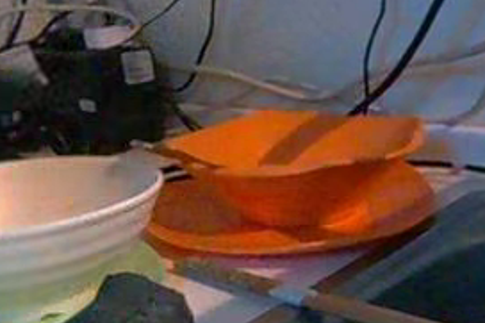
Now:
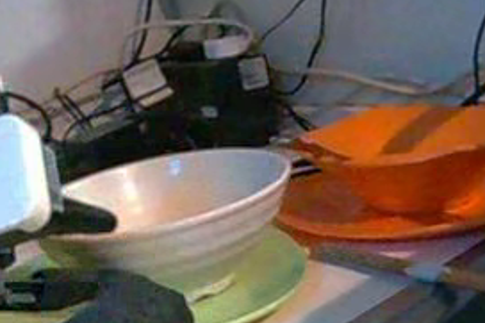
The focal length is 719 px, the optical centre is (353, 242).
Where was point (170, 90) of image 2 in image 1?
[44, 79]
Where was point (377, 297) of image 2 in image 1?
[238, 320]
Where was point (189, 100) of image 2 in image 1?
[66, 92]
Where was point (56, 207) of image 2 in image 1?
moved
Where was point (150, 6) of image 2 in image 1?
out of view
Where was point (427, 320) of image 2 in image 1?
out of view
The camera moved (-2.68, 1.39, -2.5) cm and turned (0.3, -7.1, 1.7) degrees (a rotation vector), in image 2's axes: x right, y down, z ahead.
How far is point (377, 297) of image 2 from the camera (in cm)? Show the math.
Match in image 1: (238, 320)
Lens distortion: small
With the camera's turn undone = (238, 320) rotated by (-0.3, 7.1, -1.7) degrees = (330, 325)
Shift in x = 330 - 377 = -47 px
Pixels from centre = 330 - 353 = -23 px
Depth = (focal length * move right - pixels from centre * move ahead) / shift = (719 * (-2.68) - (-23) * (-2.5)) / (-47) = (-1926.92 - 57.5) / (-47) = -1984.42 / (-47) = 42.2 cm
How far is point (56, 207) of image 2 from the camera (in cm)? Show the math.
Match in image 1: it moved, so can't triangulate
Depth by eye ~ 29.4 cm
